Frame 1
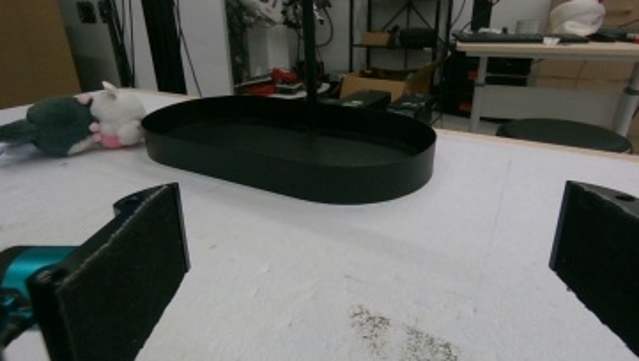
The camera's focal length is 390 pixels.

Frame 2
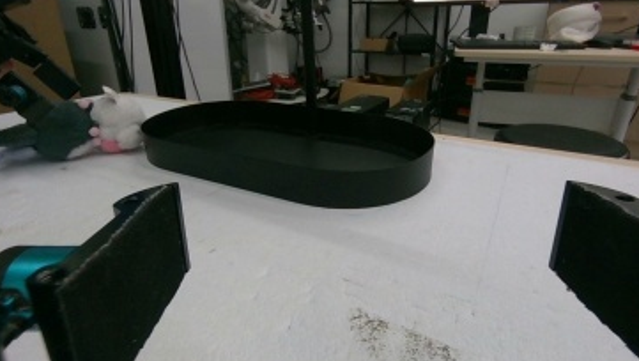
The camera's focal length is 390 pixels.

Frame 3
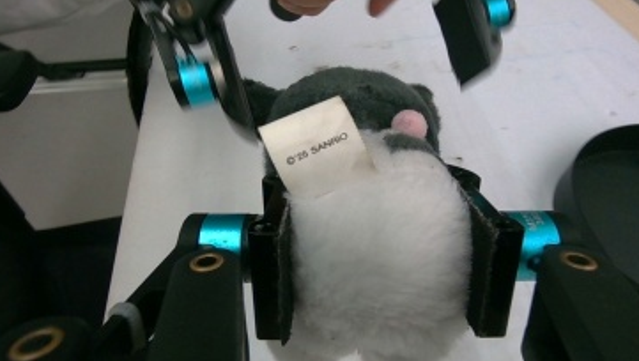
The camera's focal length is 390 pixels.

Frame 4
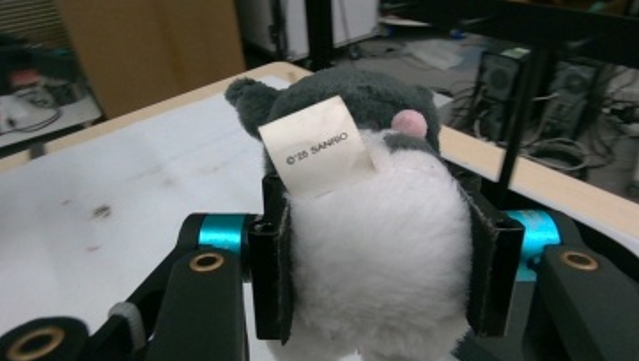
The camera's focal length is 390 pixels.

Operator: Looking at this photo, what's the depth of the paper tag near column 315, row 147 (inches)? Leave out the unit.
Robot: 3.3
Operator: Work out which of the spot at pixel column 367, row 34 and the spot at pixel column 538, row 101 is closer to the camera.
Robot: spot at pixel column 538, row 101
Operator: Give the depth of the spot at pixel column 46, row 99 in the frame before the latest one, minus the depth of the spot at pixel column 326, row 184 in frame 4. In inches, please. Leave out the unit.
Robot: 56.3
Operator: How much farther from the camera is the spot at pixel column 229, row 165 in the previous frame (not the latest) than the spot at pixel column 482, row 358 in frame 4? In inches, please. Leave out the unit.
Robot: 2.8
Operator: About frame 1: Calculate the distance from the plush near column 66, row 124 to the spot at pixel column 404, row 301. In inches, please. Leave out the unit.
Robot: 13.7
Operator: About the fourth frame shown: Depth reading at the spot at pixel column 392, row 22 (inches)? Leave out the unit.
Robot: 105.7
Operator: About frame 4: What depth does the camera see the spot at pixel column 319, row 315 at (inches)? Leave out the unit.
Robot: 3.1
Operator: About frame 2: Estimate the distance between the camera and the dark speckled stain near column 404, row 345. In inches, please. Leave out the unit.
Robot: 6.5
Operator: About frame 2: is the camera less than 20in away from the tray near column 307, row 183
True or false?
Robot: true
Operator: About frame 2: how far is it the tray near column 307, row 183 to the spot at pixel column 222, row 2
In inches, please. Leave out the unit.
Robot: 100.1
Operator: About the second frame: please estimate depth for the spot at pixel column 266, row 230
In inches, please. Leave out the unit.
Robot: 10.0
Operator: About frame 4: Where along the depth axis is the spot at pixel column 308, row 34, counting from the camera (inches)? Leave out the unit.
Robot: 56.6
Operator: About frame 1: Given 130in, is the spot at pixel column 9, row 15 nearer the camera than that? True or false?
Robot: true
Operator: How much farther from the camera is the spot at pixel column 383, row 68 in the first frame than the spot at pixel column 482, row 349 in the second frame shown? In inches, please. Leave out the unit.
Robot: 120.9
